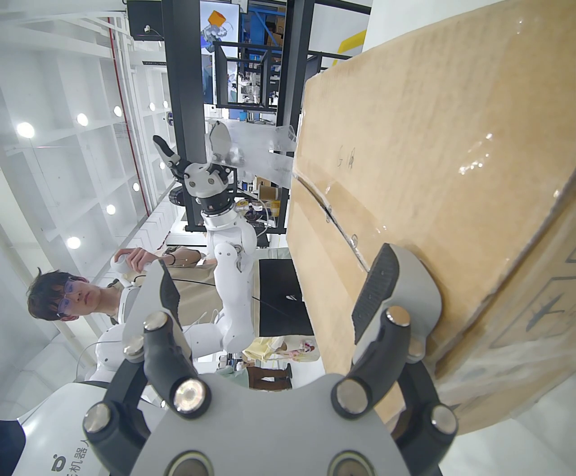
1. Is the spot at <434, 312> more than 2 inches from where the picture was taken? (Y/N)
Y.
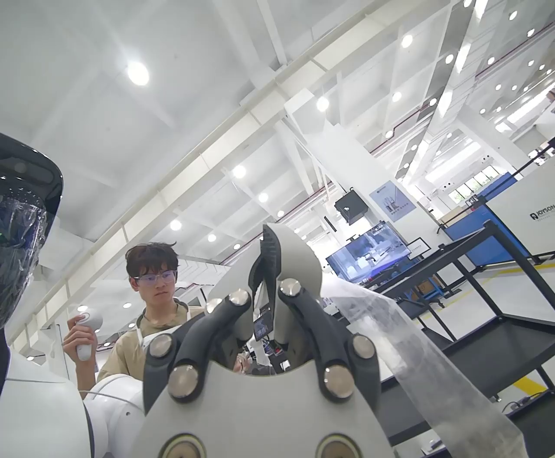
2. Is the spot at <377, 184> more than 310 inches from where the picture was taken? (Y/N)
N.
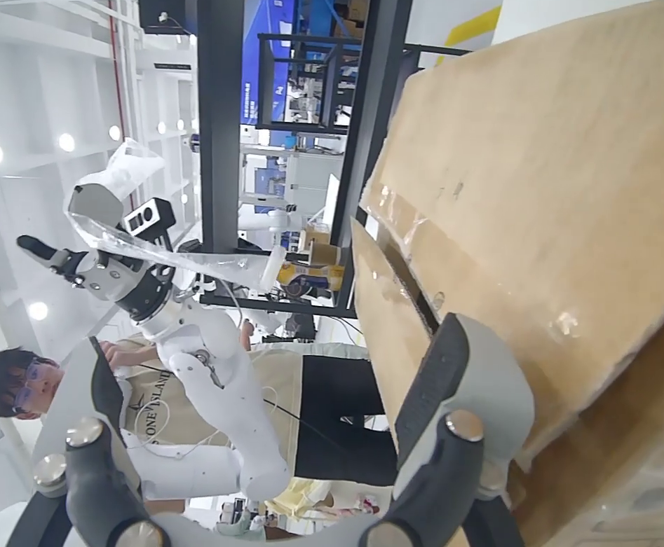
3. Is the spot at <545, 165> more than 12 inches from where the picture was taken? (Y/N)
N.
